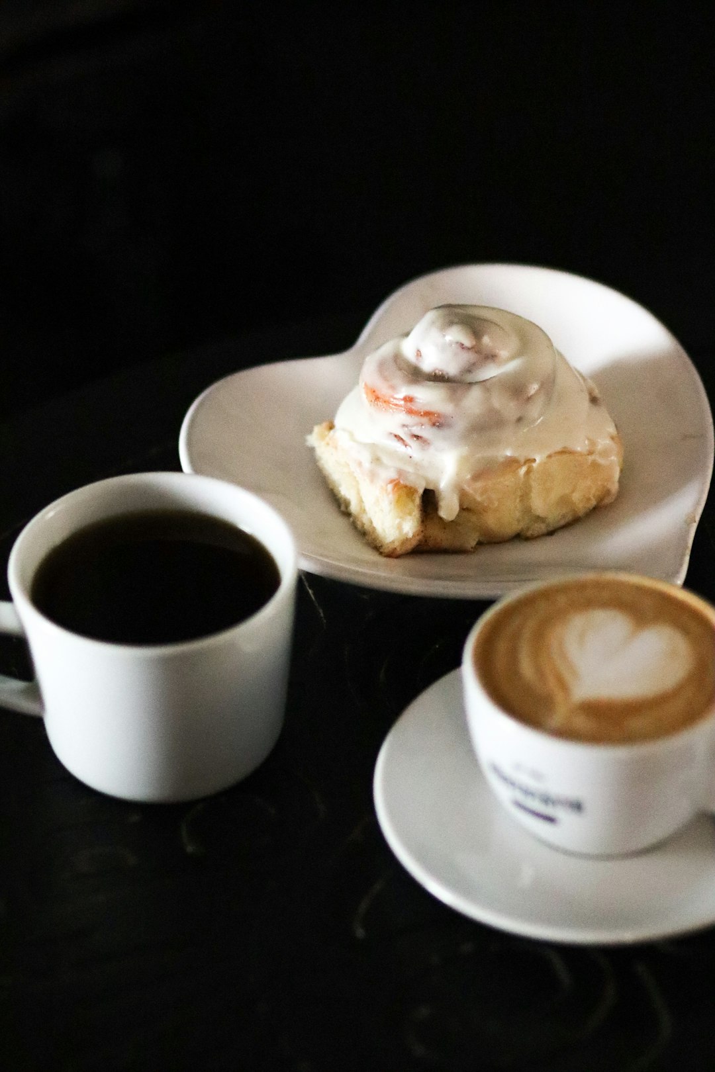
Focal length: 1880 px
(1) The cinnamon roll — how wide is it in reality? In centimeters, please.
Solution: 10 cm.
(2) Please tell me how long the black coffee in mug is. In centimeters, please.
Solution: 7 cm.
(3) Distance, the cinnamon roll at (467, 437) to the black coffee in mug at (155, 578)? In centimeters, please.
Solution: 13 cm.
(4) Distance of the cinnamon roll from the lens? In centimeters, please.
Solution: 62 cm.
